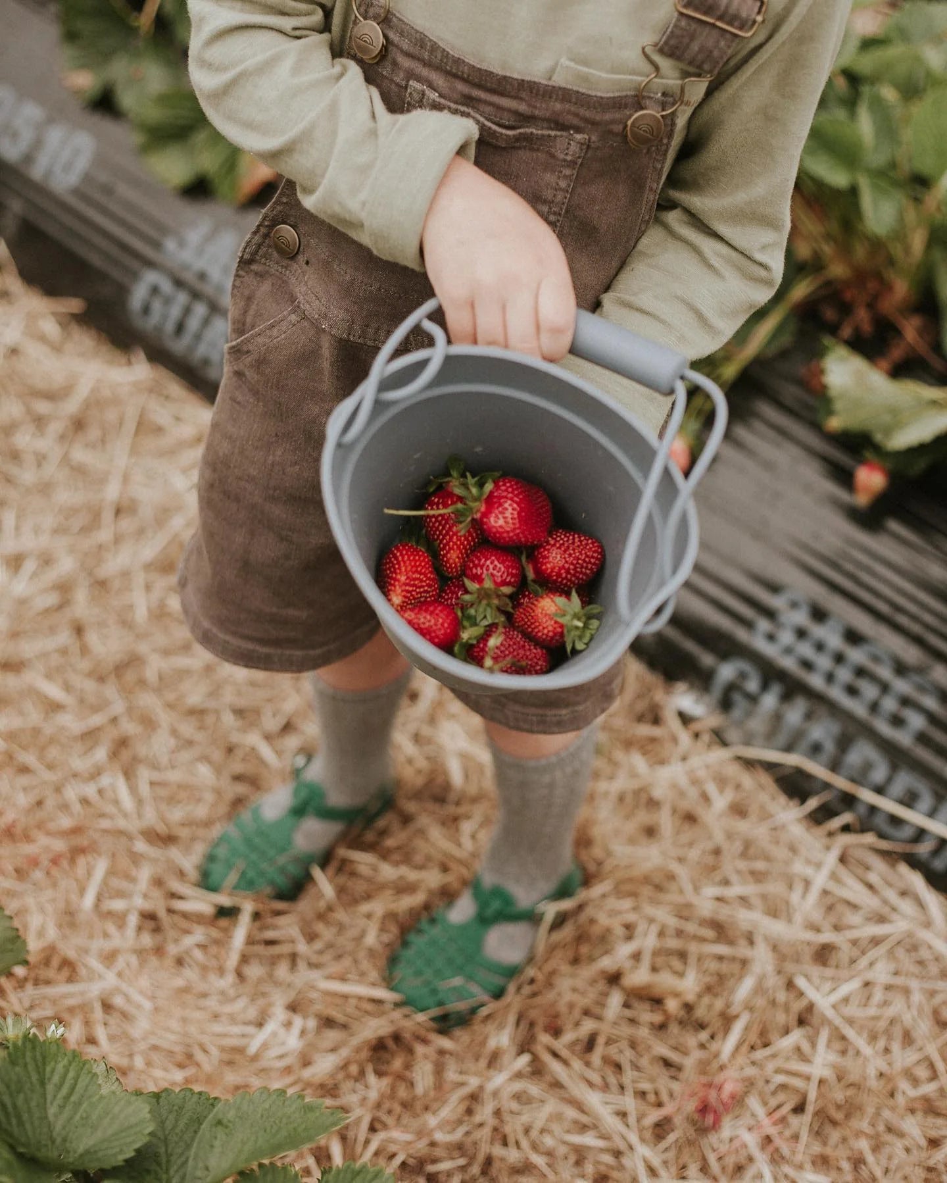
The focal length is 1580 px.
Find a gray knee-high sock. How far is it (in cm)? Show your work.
Pixel: (531, 835)
Opposite edges: (490, 956), (595, 724)
Size in pixels = sqrt((595 - 490)**2 + (956 - 724)**2) = 255 px
True size ~ 15.4 cm
Distance from the camera = focal length * true size / size in pixels = 1580 * 15.4 / 255 = 95.4 cm
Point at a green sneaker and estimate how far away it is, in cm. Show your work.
Pixel: (461, 956)
Opposite edges: (404, 1003), (577, 864)
Size in pixels = sqrt((577 - 404)**2 + (1003 - 864)**2) = 222 px
True size ~ 14.3 cm
Distance from the camera = focal length * true size / size in pixels = 1580 * 14.3 / 222 = 101.8 cm
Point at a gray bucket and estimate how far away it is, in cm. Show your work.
Pixel: (531, 449)
Opposite edges: (329, 427), (694, 516)
Size in pixels = sqrt((694 - 329)**2 + (516 - 427)**2) = 376 px
True size ~ 16.5 cm
Distance from the camera = focal length * true size / size in pixels = 1580 * 16.5 / 376 = 69.3 cm
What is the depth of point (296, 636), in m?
0.872
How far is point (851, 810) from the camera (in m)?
1.160
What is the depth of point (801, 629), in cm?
118.5
